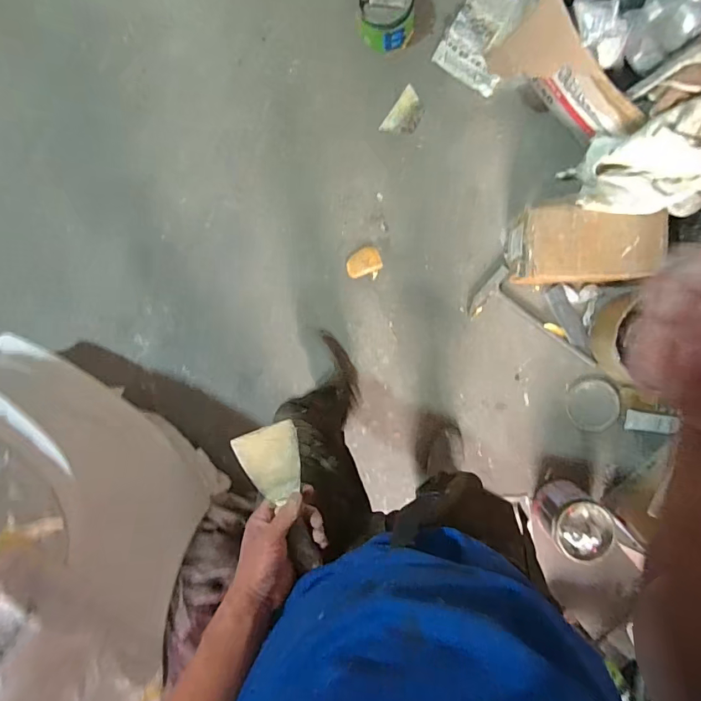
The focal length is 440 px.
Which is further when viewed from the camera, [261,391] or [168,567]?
[261,391]

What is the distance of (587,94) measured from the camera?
37.64 inches

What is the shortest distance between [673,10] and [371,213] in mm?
714

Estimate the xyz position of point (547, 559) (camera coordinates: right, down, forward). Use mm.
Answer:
(553, 586, 1239)

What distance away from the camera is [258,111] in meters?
1.239

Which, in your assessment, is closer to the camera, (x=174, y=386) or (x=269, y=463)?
(x=269, y=463)

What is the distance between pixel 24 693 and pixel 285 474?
45.2 centimetres

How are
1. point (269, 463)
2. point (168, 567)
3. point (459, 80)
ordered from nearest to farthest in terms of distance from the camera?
point (269, 463), point (168, 567), point (459, 80)

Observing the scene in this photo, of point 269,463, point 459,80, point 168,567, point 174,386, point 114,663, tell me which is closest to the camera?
point 269,463

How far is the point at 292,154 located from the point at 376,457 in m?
0.891

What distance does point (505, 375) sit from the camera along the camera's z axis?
1244 millimetres

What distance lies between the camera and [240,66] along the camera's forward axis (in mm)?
1246

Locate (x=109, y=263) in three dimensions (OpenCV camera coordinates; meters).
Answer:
(-0.740, -0.266, 1.359)

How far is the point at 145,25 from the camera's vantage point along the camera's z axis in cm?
129.3

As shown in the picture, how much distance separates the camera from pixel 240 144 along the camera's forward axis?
1.259 m

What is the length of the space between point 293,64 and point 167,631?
4.491 ft

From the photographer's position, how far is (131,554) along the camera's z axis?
81.3cm

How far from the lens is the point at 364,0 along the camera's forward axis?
1119 mm

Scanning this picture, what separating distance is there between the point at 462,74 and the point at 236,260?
792mm

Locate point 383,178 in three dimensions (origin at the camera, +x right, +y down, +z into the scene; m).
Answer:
(0.093, -0.475, 1.222)

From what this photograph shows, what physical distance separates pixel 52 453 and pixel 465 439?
0.980m

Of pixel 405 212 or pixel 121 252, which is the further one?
pixel 121 252

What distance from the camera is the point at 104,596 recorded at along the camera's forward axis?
73.0cm
